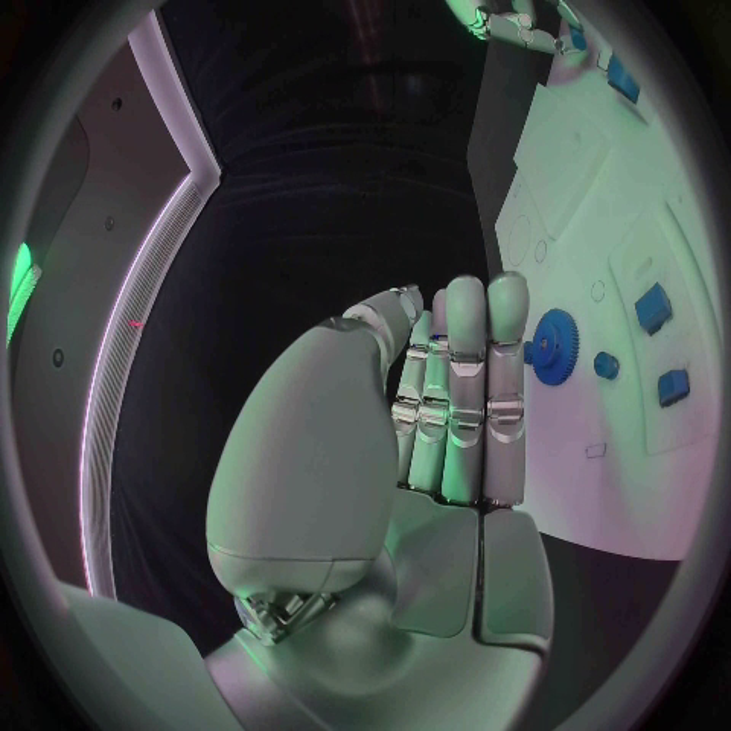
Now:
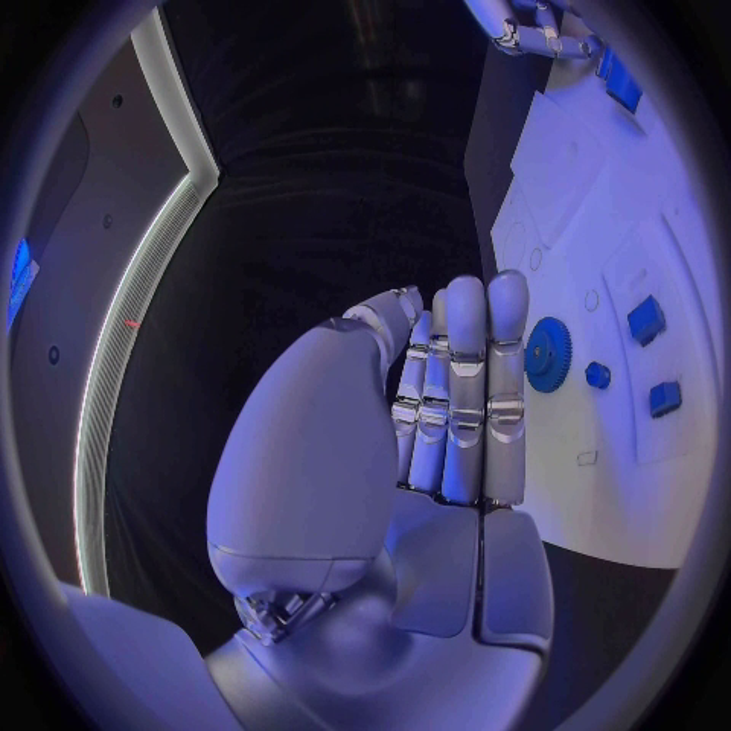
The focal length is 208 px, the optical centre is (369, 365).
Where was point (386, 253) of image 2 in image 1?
[389, 248]
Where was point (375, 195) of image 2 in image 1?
[378, 191]
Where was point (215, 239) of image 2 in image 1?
[218, 239]
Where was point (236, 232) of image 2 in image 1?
[239, 231]
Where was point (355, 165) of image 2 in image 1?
[357, 161]
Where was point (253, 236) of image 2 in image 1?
[256, 235]
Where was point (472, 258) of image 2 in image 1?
[477, 252]
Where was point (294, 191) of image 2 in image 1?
[297, 188]
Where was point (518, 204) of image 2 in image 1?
[522, 197]
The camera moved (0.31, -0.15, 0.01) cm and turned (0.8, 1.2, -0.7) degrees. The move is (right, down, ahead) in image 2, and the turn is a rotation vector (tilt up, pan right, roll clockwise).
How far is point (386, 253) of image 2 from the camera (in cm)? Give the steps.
Match in image 1: (389, 248)
Lens distortion: too large to triangulate
Estimated depth ≈ 73.5 cm
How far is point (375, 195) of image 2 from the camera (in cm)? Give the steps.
Match in image 1: (378, 191)
Lens distortion: too large to triangulate
Estimated depth ≈ 77.8 cm
